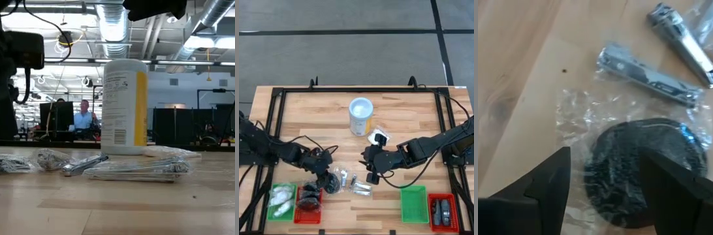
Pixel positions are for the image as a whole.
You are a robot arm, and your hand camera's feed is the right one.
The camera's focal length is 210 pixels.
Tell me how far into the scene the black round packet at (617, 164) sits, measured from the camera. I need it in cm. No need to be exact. Somewhere near 15 centimeters.
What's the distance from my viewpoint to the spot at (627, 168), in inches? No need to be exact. 6 inches or so.
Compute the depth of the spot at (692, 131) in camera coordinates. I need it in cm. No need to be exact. 17 centimeters, roughly.
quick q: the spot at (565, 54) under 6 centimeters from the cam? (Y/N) N
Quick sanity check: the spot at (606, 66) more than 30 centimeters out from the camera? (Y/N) N
